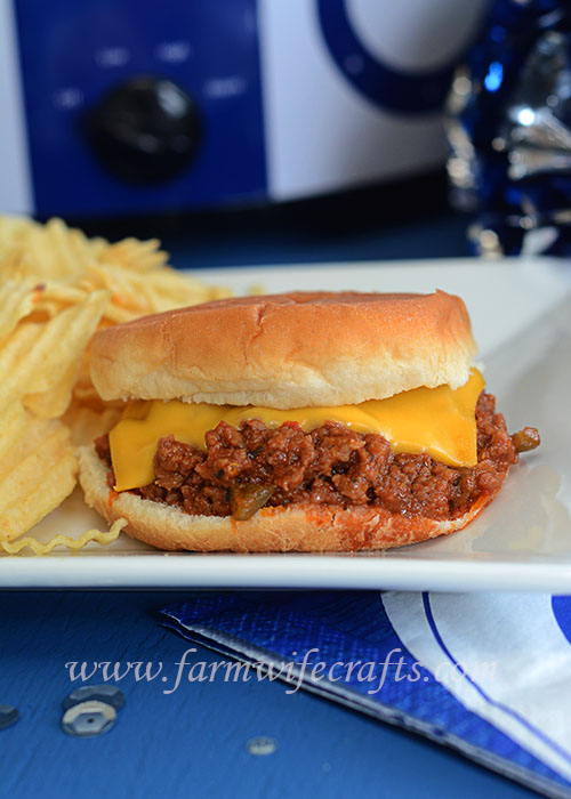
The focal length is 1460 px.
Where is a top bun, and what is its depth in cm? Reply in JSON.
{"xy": [287, 349], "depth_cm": 36.8}
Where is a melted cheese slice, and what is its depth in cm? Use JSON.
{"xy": [380, 417], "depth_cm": 37.3}
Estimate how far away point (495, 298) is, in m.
0.523
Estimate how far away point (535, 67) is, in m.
0.549
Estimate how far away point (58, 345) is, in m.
0.423
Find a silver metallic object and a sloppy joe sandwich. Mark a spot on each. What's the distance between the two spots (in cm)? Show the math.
Silver metallic object: pixel (95, 694), depth ≈ 32.7 cm
Sloppy joe sandwich: pixel (296, 425), depth ≈ 36.8 cm
Difference in the image plane ≈ 7.5 cm
Depth difference = 36.8 − 32.7 = 4.1 cm
Distance = √(difference in the image plane² + depth difference²) = √(7.5² + 4.1²) = 8.5 cm
